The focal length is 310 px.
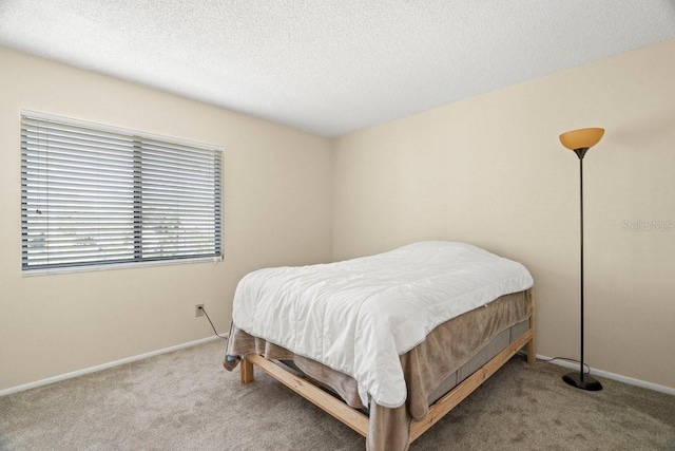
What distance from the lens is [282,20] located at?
5.99 ft

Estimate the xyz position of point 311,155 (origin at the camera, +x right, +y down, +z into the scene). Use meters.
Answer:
(-0.33, -0.90, 4.00)

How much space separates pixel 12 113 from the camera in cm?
209

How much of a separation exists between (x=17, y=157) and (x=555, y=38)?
12.1ft

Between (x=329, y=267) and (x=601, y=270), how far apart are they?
2009 mm

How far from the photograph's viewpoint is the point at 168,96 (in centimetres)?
279

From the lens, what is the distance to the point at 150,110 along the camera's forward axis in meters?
2.68

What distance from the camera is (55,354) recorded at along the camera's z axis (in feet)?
7.34

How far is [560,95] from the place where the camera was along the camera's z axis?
8.05ft

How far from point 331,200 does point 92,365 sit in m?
2.97

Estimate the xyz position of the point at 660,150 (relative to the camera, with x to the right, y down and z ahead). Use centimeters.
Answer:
(217, -50, 208)

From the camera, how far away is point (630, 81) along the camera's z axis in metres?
2.19

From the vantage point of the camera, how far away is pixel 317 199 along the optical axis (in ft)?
13.4

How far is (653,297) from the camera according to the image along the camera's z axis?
210 cm

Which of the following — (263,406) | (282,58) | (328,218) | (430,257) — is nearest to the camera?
(263,406)

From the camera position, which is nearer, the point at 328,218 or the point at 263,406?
the point at 263,406

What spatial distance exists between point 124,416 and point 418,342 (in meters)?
1.77

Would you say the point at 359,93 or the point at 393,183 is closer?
the point at 359,93

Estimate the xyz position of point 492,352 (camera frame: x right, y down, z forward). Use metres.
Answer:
(0.97, 0.80, 1.95)

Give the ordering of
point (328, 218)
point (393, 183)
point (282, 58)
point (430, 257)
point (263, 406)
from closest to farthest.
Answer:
1. point (263, 406)
2. point (282, 58)
3. point (430, 257)
4. point (393, 183)
5. point (328, 218)

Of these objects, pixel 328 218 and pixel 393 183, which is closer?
pixel 393 183

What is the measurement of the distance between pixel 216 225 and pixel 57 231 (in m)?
1.21

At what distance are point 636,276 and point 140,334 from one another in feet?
12.5
